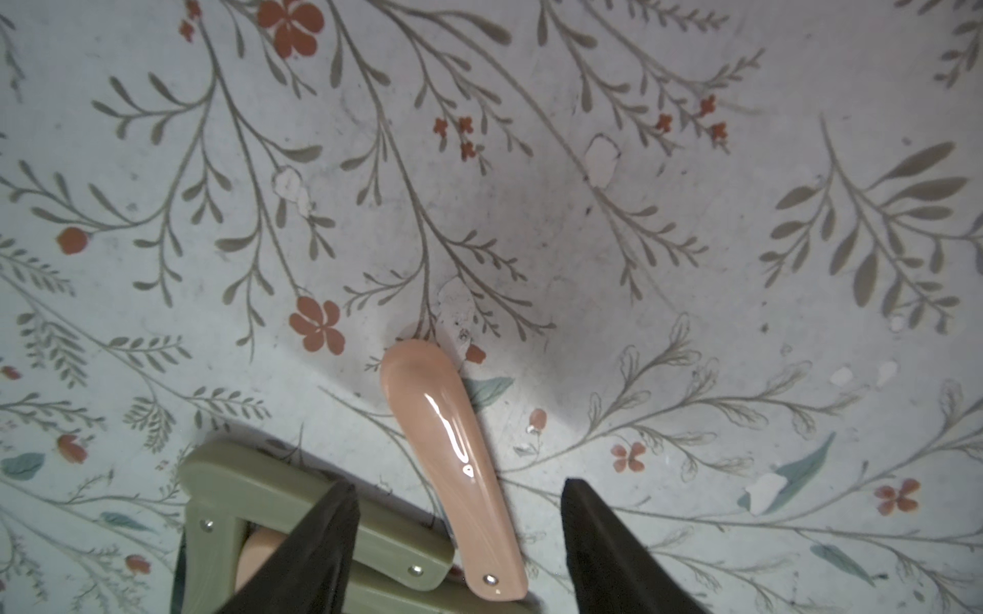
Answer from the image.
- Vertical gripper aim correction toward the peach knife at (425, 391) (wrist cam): up
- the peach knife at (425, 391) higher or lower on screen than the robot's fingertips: higher
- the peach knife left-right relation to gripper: left
